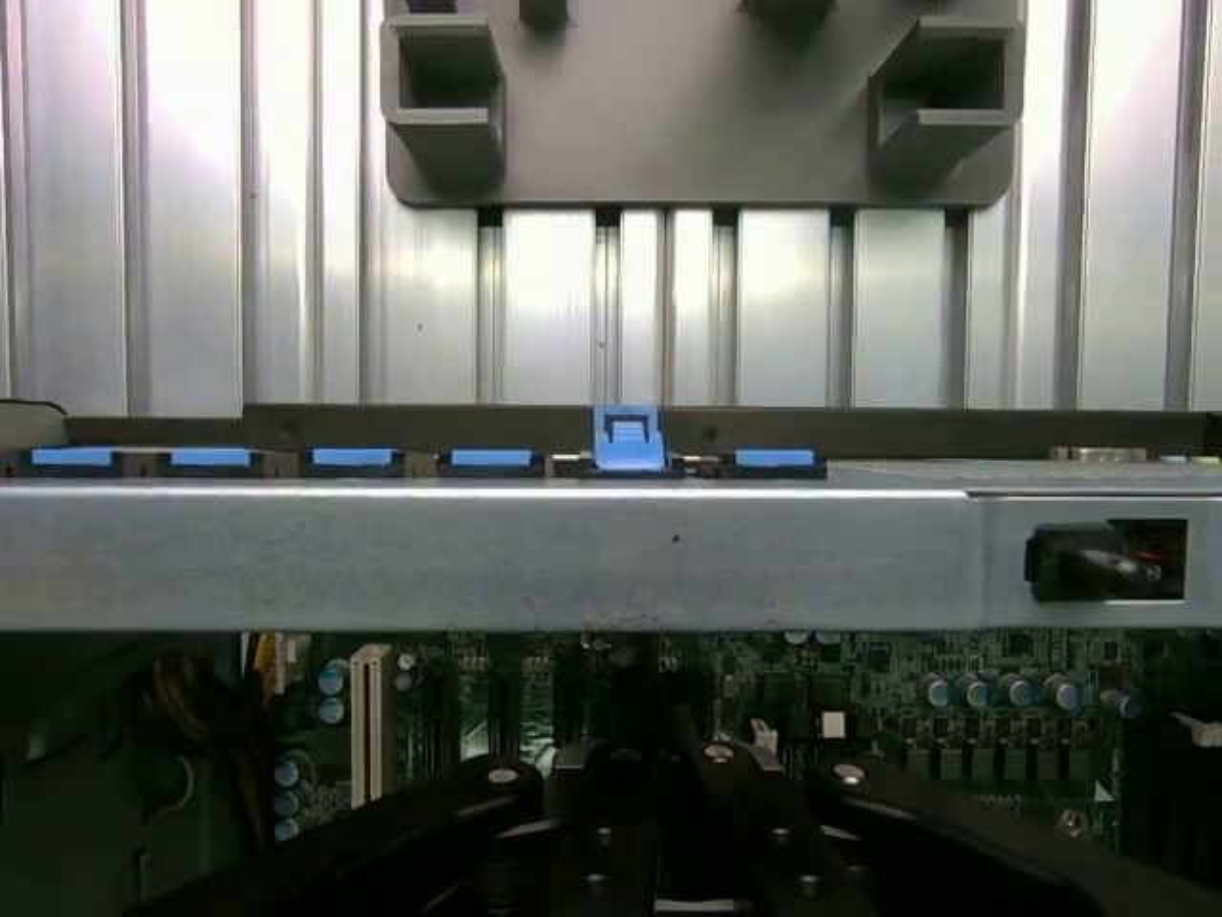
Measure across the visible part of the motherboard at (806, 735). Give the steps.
Real span ≈ 27.1 cm
Edge pixels: (278, 729), (1120, 739)
Apparent span = √((1120 - 278)² + (739 - 729)²) = 842 px
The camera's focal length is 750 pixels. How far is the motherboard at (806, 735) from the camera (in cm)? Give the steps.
Depth = focal length × real span / apparent span = 750 × 27.1 / 842 = 24.1 cm
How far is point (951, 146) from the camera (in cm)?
22.8
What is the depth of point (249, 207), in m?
0.251
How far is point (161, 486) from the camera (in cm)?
8.6
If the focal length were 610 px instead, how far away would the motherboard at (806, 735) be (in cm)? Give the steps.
Depth = focal length × real span / apparent span = 610 × 27.1 / 842 = 19.6 cm
